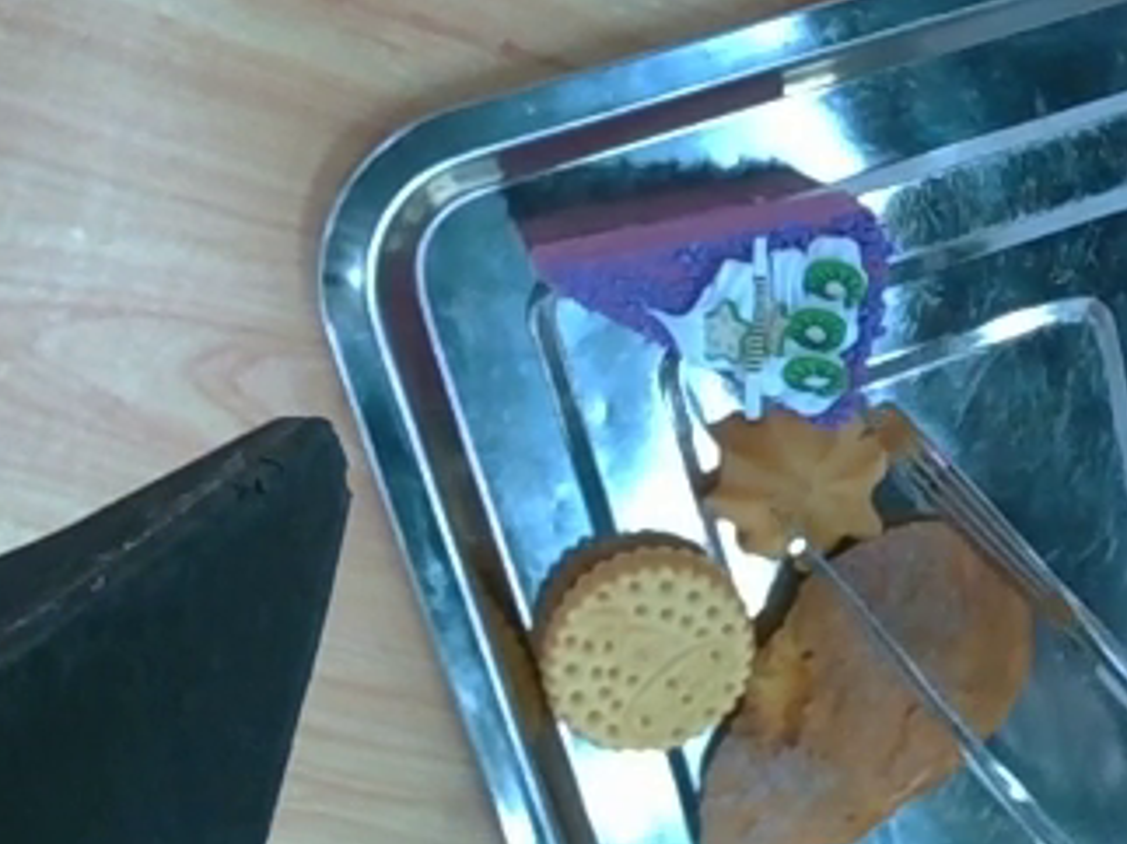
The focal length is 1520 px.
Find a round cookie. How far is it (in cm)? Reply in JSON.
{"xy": [638, 639], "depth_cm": 33.6}
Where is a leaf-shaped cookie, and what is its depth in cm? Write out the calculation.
Location: (803, 474)
Edges: (708, 483), (880, 483)
Apparent size = 880 - 708 = 172 px
Real size ≈ 4.0 cm
Distance = focal length × real size / apparent size = 1520 × 4.0 / 172 = 35.3 cm
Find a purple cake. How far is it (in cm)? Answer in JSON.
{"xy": [726, 281], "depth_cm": 29.9}
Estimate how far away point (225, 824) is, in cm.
12.0
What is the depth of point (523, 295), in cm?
32.4
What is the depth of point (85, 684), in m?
0.10
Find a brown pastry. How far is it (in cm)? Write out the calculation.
Location: (880, 709)
Edges: (763, 632), (932, 790)
Apparent size = √((932 - 763)² + (790 - 632)²) = 231 px
Real size ≈ 5.5 cm
Distance = focal length × real size / apparent size = 1520 × 5.5 / 231 = 36.2 cm
